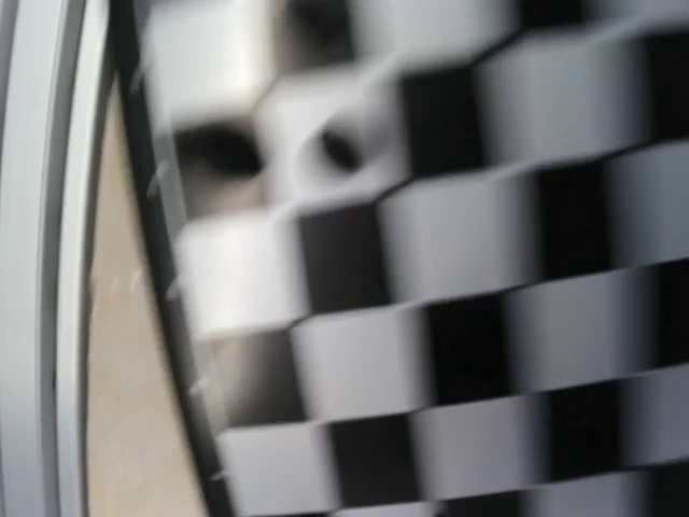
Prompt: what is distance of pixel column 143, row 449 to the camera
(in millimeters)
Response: 193 millimeters

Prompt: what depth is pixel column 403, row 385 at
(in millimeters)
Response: 156 millimeters

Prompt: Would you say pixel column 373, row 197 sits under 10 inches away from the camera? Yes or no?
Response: yes

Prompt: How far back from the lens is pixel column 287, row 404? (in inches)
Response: 6.4 inches

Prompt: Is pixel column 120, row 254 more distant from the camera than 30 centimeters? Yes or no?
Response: no

